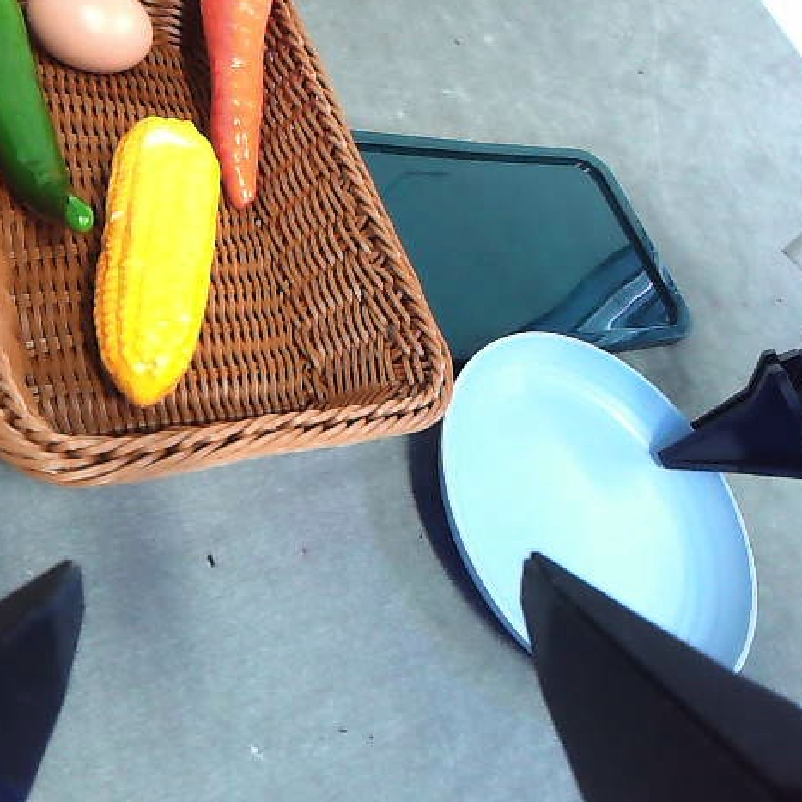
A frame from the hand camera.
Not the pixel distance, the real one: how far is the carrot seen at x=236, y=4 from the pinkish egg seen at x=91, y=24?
I get 70 millimetres.
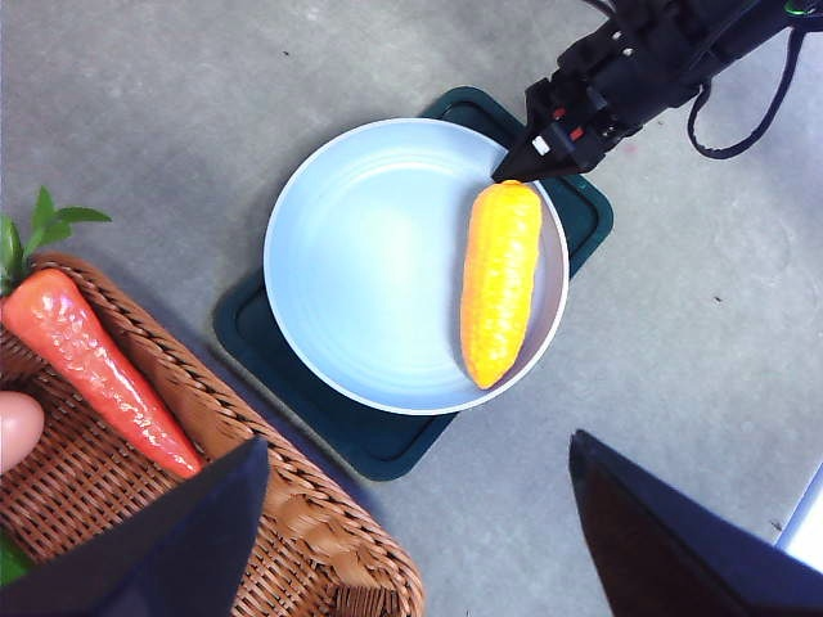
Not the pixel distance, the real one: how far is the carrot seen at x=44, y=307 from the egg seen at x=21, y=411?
I get 67 millimetres.
